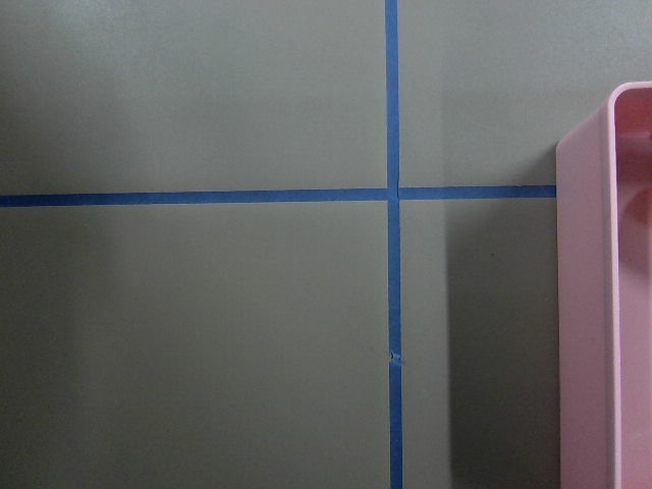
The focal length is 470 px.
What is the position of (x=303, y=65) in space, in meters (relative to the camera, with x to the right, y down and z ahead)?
(-0.019, -0.150, 0.391)

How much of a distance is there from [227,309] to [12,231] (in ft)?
0.66

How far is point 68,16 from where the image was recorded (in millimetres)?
406

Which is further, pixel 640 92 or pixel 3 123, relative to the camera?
pixel 3 123

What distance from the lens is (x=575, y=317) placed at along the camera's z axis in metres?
0.34

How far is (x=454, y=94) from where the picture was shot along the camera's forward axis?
1.255ft

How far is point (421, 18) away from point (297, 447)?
36.6 centimetres

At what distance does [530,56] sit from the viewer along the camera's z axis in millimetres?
378

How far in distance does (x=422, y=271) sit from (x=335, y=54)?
192 mm

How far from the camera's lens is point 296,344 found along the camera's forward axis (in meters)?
0.39

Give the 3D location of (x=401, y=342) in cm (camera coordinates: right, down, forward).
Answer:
(6.2, 7.8, 38.8)

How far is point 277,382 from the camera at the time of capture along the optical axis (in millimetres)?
396

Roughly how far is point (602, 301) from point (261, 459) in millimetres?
288

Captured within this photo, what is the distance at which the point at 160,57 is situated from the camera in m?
0.40

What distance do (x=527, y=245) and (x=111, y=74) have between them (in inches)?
14.73

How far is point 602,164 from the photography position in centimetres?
28.7

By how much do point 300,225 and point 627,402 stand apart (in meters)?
0.29

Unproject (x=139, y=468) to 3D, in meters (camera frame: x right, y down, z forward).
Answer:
(-0.160, 0.189, 0.405)

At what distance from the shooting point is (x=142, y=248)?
403 millimetres

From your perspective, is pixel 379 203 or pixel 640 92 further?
pixel 379 203

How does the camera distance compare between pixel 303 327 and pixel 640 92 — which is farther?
pixel 303 327
